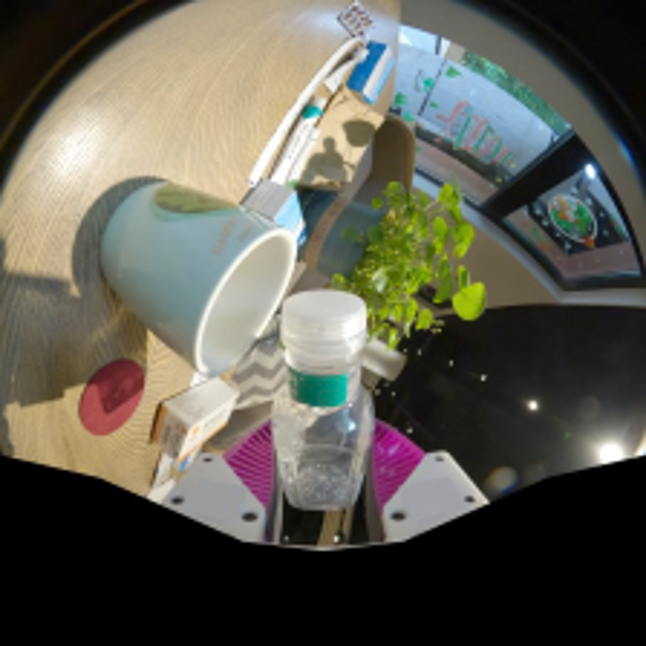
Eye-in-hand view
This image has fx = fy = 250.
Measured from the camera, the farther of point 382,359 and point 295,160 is point 382,359.
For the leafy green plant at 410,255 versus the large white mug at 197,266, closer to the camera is the large white mug.
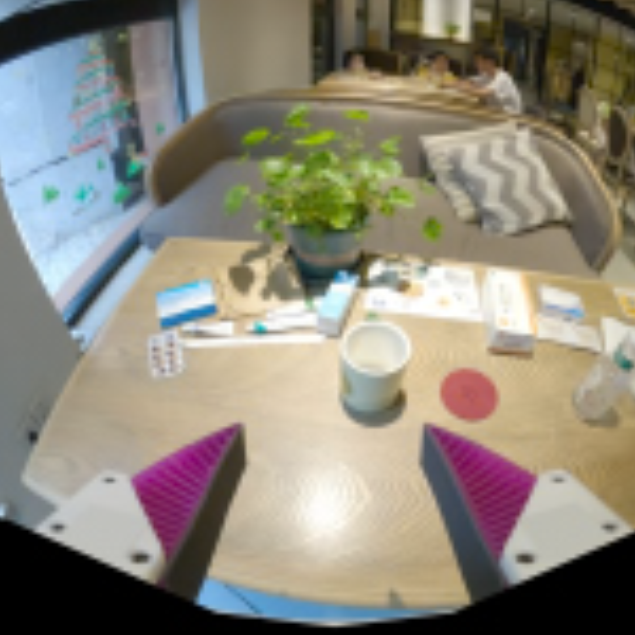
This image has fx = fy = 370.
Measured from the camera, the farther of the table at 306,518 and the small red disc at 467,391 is the small red disc.
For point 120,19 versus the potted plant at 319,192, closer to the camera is the potted plant at 319,192.
